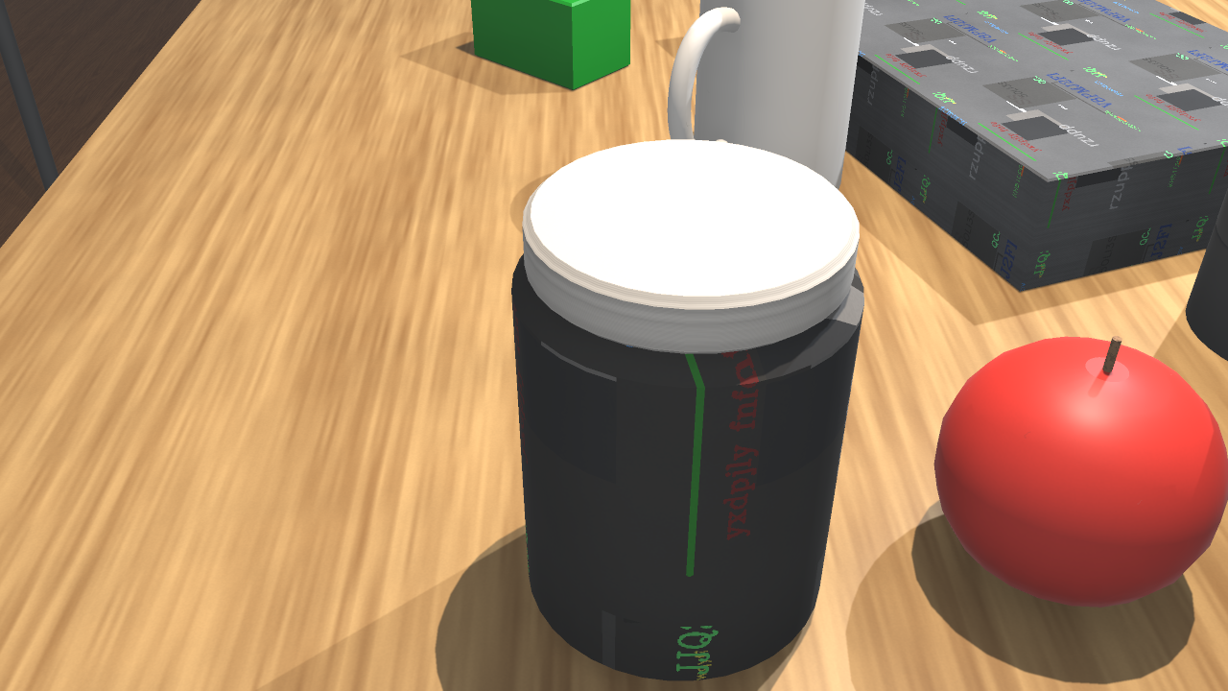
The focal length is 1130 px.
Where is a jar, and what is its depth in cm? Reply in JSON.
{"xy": [682, 400], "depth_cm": 24.7}
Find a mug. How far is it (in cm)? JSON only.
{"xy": [770, 78], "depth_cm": 48.7}
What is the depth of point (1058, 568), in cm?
30.0
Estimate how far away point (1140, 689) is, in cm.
30.8
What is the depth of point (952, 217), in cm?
50.2
